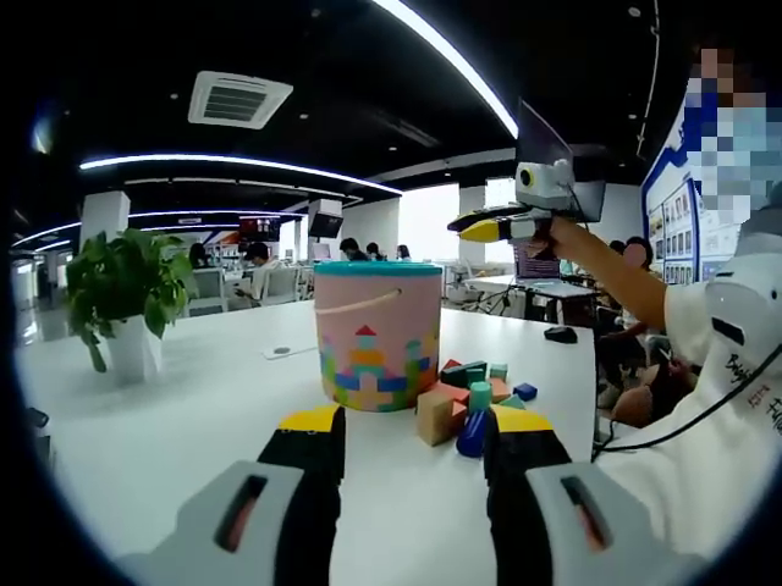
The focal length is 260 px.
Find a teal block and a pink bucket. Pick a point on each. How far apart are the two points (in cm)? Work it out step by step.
Teal block: pixel (479, 390), depth ≈ 31.3 cm
Pink bucket: pixel (375, 308), depth ≈ 31.1 cm
Offset in the image plane ≈ 17.2 cm
Depth offset = 31.3 - 31.1 = 0.2 cm
Distance = √(offset in the image plane² + depth offset²) = √(17.2² + 0.2²) = 17.2 cm
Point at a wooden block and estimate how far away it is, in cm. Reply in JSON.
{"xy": [435, 405], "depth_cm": 25.6}
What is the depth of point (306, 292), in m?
4.32
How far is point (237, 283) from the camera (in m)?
2.59
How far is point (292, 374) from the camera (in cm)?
43.0
